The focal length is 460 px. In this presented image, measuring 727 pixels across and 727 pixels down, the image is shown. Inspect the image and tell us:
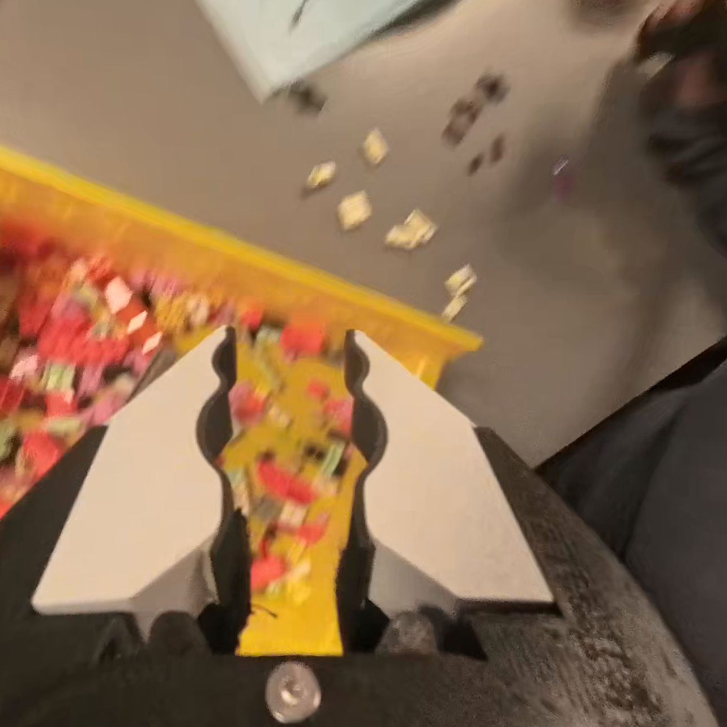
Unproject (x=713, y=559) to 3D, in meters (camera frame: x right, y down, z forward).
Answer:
(0.222, 0.130, 0.332)

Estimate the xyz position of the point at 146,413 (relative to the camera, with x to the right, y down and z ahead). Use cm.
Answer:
(-4.7, 1.1, 9.1)

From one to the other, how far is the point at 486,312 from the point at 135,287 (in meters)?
0.25

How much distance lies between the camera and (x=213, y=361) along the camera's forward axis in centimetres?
11.1

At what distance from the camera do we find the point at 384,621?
0.924 ft

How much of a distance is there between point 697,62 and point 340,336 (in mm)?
286

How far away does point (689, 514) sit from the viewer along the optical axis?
14.11 inches

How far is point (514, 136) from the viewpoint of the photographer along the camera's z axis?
36.2 cm

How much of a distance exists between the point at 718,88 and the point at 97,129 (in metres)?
0.39

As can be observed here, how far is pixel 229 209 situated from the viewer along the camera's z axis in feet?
0.94

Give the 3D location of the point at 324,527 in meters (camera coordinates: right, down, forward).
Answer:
(-0.031, 0.117, 0.316)

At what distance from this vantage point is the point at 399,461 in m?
0.09

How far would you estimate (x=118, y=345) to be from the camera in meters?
0.26

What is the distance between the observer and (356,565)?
0.29m

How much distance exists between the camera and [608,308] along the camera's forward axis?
0.40 metres

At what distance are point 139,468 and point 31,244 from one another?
0.24m
